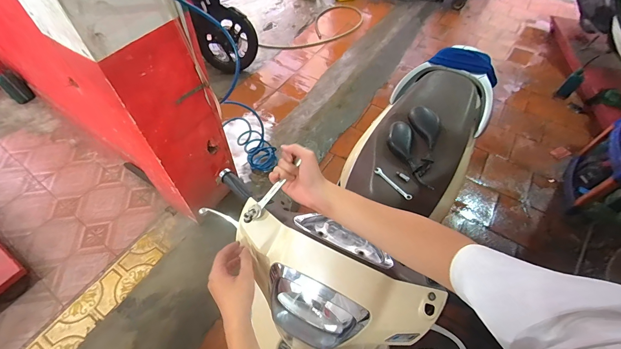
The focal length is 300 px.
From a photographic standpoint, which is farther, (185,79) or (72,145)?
(72,145)

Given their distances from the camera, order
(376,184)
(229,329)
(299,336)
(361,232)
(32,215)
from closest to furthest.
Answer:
(229,329), (361,232), (299,336), (376,184), (32,215)

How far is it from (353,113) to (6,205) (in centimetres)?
224.1

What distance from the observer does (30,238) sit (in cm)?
160.7

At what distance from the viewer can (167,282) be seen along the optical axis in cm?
148.4

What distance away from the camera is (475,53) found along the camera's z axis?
3.951 feet

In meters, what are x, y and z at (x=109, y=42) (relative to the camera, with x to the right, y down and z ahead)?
(-0.562, -0.370, 0.828)

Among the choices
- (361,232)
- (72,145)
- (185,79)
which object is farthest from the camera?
(72,145)

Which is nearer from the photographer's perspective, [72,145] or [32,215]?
[32,215]

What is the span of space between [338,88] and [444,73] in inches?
47.16

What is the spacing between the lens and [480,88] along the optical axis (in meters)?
1.161

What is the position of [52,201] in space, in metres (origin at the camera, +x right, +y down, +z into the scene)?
(-1.528, 0.161, 1.748)

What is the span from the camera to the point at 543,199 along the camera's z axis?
1781 millimetres

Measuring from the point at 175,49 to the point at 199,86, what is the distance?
0.592ft

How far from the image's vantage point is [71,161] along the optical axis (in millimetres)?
1946

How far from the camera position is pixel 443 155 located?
1.024 metres

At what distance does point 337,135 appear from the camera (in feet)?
7.136

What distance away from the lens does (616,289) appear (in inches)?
10.94

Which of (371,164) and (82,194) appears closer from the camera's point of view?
(371,164)

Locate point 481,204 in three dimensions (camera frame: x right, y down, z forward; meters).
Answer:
(1.024, 0.177, 1.767)

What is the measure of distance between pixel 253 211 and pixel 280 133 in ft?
5.250

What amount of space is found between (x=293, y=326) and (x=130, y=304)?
1180mm

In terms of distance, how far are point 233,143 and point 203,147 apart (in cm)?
69.9
